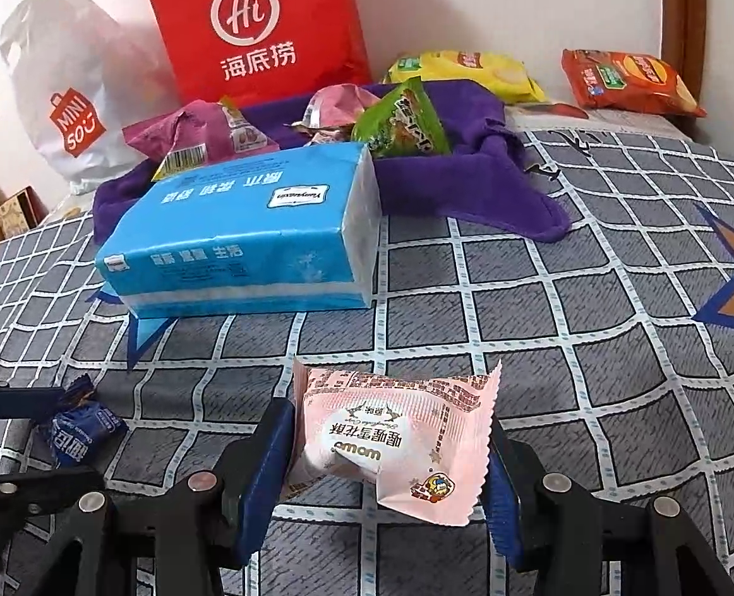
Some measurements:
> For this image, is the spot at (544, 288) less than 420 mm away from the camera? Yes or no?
yes
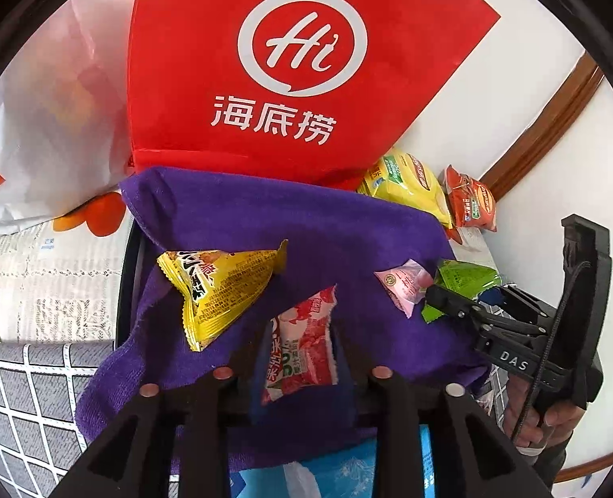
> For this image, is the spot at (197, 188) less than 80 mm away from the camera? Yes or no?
no
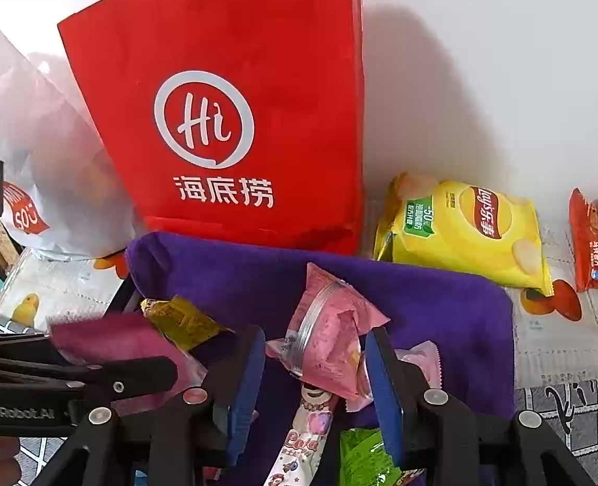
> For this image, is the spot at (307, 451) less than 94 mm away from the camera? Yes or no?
no
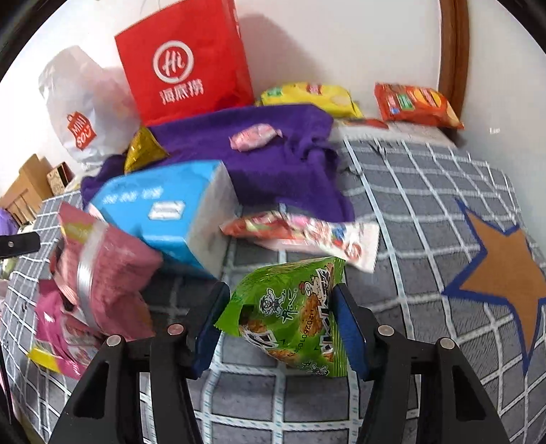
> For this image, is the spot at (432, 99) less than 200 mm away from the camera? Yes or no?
no
